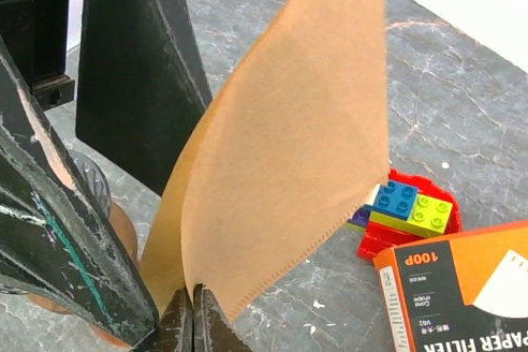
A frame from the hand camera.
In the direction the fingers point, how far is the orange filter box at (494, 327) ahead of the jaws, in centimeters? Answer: 9.2 centimeters
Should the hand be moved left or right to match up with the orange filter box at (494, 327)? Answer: right
